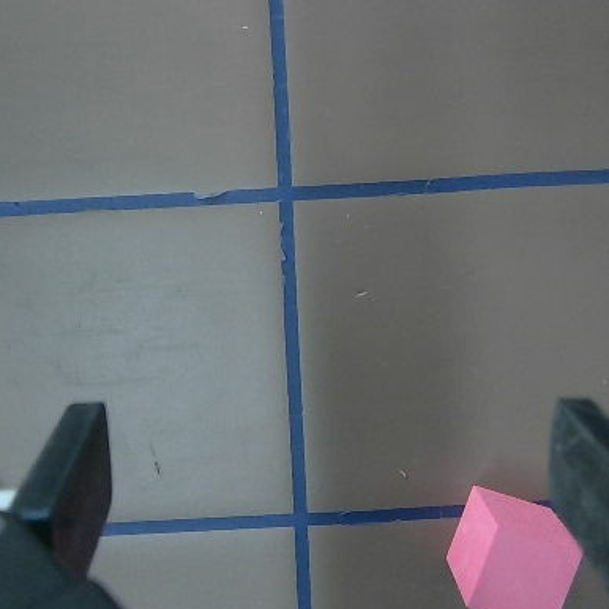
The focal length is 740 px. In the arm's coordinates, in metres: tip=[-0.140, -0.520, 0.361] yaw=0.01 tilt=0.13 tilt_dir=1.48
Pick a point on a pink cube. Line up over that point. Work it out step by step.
Pink cube: at (513, 556)
Where the gripper would land: (298, 255)
Gap right in the picture ≈ 0.130 m
Gap up in the picture ≈ -0.184 m
Picture right, in the arm's axes = (cos(yaw), sin(yaw)) = (cos(0.01), sin(0.01)) = (1.000, 0.010)
Picture up, in the arm's axes = (-sin(yaw), cos(yaw)) = (-0.010, 1.000)
Move = gap right · picture right + gap up · picture up = 0.130 · (1.000, 0.010) + (-0.184) · (-0.010, 1.000) = (0.132, -0.183) m
Target = tip + move = (-0.140, -0.520) + (0.132, -0.183) = (-0.008, -0.703) m
Distance to move = √(0.132² + (-0.183)²) = 0.226 m
Lined up already (within 0.02 m)? 0.226 ≥ 0.02, so no
